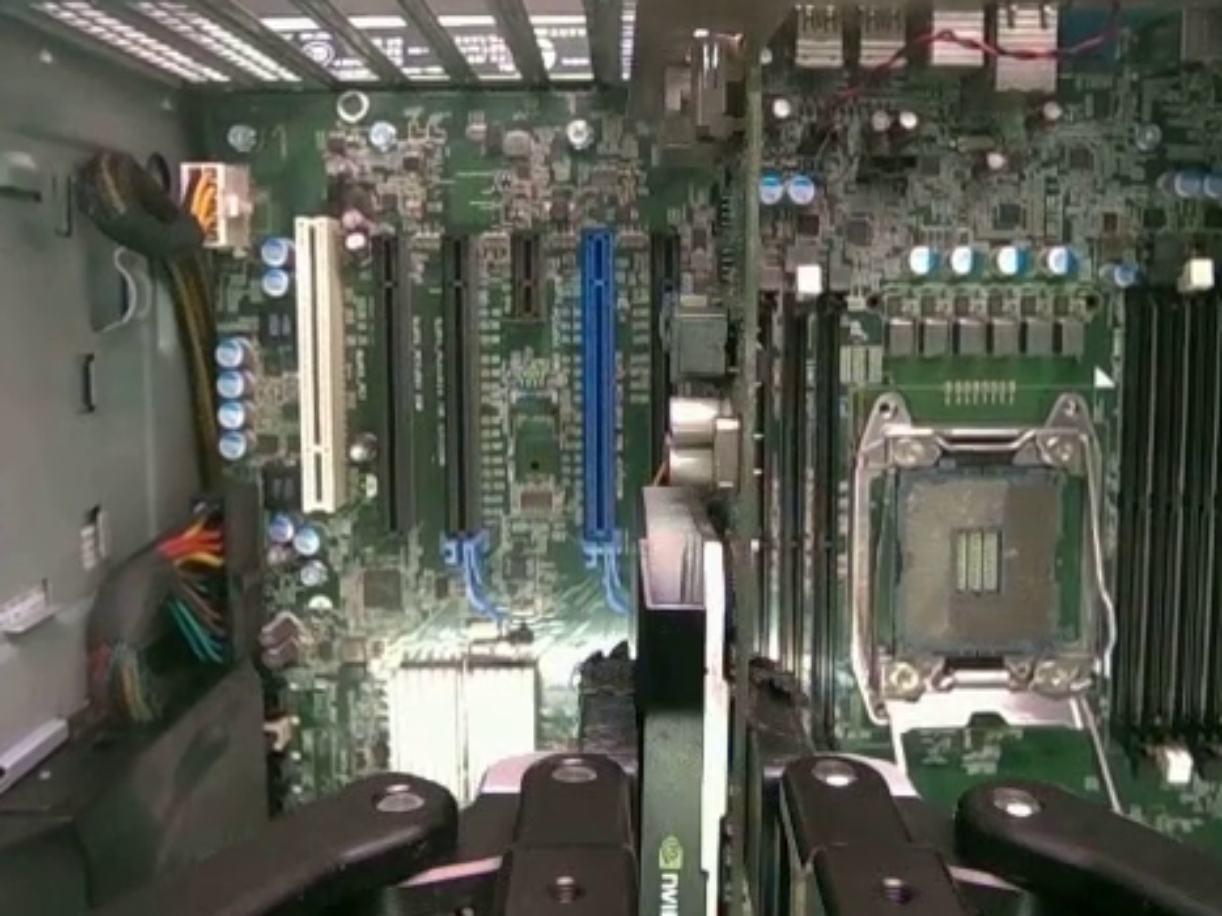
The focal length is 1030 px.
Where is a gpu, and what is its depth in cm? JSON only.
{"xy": [684, 715], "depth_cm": 12.5}
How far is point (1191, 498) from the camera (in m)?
0.31
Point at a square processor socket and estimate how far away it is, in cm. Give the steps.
Pixel: (979, 558)
Edges: (979, 427), (979, 710)
Size in pixels = 710 - 427 = 283 px
True size ~ 8.6 cm
Distance = focal length * true size / size in pixels = 1030 * 8.6 / 283 = 31.3 cm
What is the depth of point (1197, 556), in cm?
31.5
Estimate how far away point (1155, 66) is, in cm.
30.5
